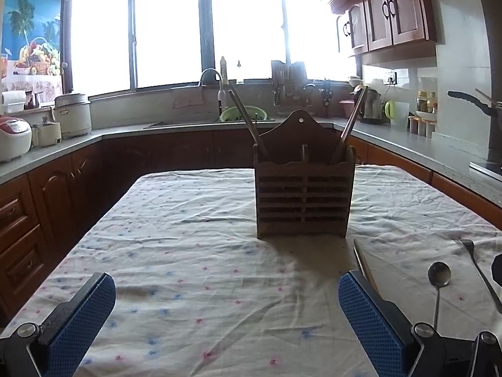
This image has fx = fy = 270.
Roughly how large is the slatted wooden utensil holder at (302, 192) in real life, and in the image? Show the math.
Physical size ~ 19.1 cm
Edges: (303, 110), (305, 234)
Size in the image = sqrt((305 - 303)**2 + (234 - 110)**2) = 124 px
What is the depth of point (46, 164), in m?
1.042
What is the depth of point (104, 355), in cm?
20.2
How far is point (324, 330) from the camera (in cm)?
22.6
